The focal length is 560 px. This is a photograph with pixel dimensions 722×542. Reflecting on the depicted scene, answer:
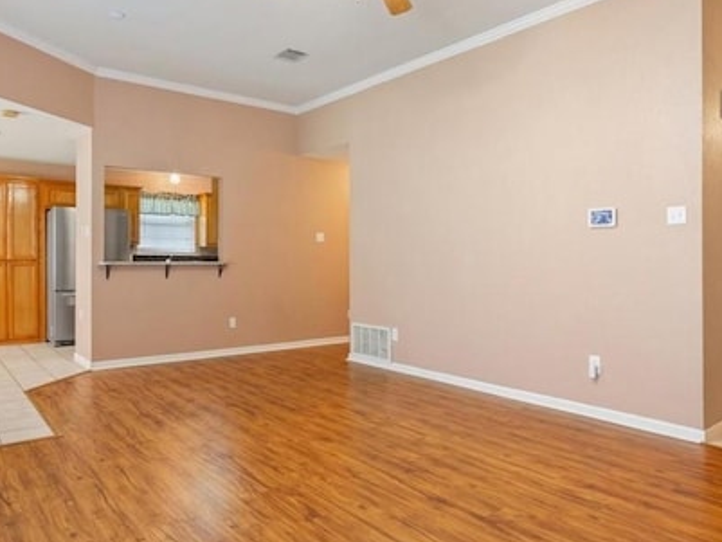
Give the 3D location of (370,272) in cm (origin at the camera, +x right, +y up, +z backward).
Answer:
(9, -1, -569)

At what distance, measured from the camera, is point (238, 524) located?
233 cm

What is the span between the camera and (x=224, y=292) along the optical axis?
619 centimetres

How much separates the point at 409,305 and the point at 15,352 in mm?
4700

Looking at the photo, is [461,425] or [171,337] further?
[171,337]

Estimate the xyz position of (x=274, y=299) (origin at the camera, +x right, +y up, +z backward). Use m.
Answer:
(-1.01, -0.33, -6.56)

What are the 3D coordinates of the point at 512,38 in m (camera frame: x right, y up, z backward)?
(1.17, 1.80, -4.21)

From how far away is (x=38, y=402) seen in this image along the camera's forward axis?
428 centimetres

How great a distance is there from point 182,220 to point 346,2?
3.45m

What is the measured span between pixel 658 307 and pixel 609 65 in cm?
160

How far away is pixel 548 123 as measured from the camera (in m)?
3.99

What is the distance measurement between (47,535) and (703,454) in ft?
10.5

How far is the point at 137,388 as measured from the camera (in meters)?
4.71

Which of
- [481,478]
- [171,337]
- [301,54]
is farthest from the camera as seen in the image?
[171,337]

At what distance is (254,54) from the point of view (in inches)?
191

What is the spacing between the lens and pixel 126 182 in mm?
5915

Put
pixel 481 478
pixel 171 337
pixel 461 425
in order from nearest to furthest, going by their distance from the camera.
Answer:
1. pixel 481 478
2. pixel 461 425
3. pixel 171 337

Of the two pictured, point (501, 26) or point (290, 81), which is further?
point (290, 81)

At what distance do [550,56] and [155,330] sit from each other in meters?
4.46

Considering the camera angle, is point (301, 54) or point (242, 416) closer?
point (242, 416)

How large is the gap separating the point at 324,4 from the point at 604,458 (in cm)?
337

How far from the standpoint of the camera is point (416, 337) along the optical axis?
5151mm

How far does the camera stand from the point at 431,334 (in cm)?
499
